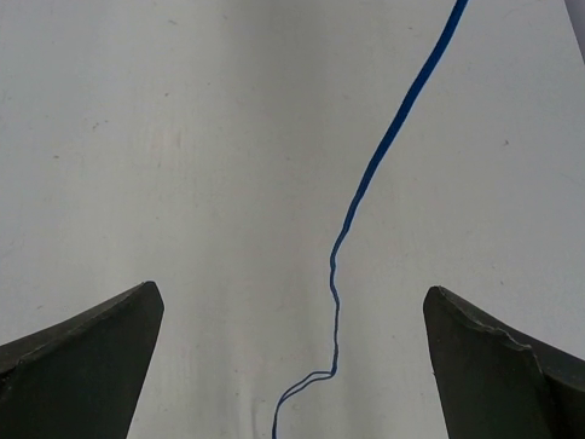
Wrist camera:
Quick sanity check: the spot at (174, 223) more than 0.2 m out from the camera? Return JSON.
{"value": true}
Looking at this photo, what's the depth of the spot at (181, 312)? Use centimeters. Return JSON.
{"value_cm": 29.6}
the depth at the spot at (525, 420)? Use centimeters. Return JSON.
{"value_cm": 7.8}
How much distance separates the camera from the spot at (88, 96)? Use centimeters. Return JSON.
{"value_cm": 32.9}
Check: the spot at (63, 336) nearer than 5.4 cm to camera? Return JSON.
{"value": false}
